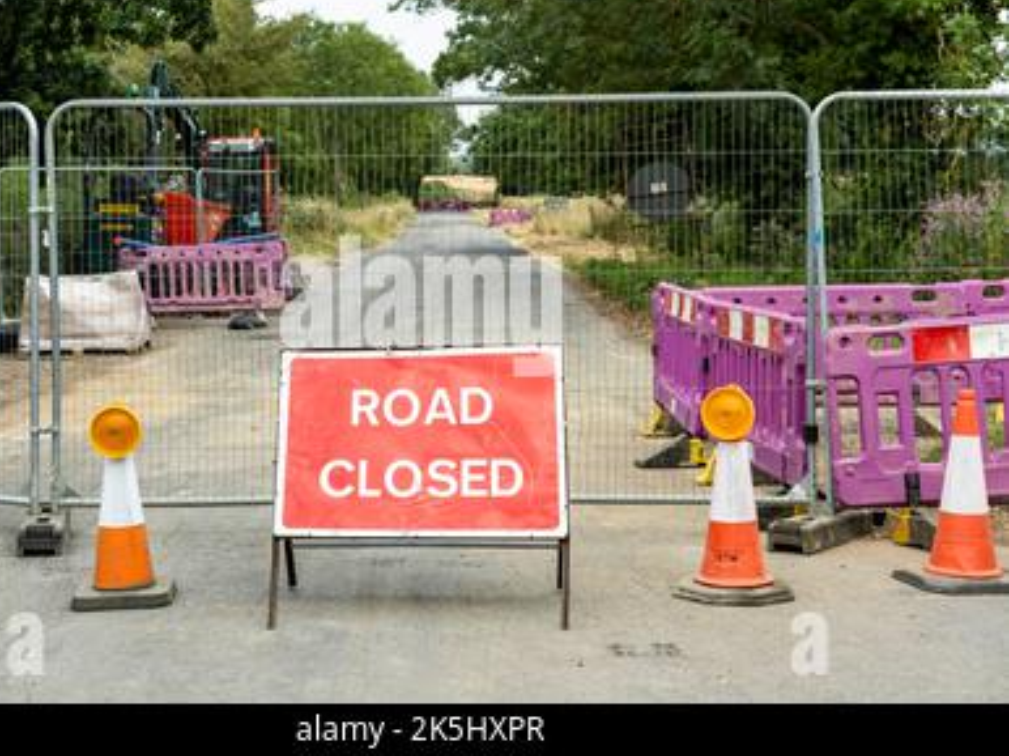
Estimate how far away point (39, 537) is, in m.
7.914
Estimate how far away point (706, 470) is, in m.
9.656
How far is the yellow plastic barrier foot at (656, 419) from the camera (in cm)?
1164.1
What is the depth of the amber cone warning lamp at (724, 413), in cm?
690.2
